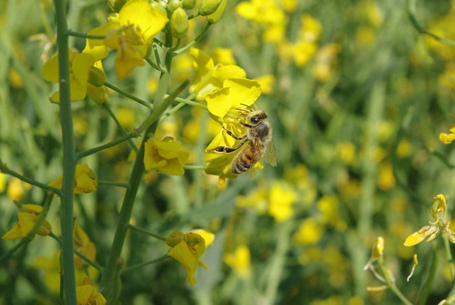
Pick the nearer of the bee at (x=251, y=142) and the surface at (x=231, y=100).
The surface at (x=231, y=100)
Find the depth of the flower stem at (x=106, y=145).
16.8 centimeters
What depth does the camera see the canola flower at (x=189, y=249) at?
18.1 centimeters
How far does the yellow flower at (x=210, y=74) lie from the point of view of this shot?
18.7 centimeters
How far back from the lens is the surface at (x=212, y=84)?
18.8 centimeters
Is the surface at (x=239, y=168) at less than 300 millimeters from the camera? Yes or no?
Yes
